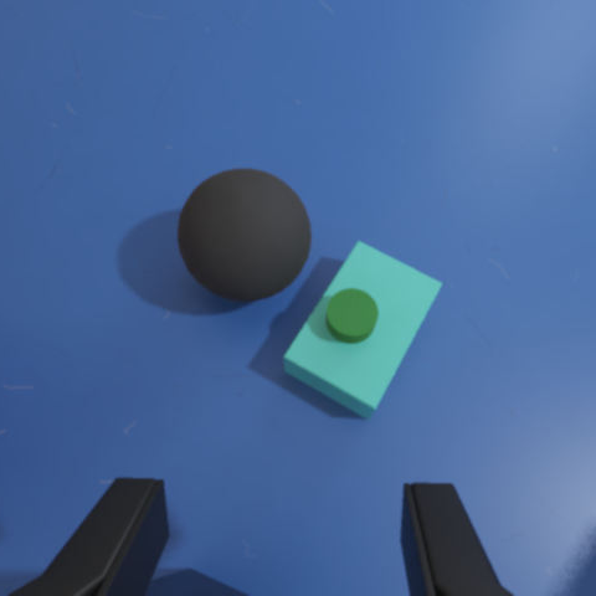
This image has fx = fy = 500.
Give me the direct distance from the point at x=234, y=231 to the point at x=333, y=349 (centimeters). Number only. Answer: 6.1
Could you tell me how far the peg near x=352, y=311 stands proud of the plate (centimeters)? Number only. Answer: 0.9
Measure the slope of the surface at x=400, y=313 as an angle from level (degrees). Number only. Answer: 0
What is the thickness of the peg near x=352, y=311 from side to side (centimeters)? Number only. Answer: 2.1
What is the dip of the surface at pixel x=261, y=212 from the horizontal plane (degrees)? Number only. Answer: 23
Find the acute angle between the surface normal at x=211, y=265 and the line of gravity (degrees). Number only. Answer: 62
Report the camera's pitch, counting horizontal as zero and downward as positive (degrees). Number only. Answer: 65
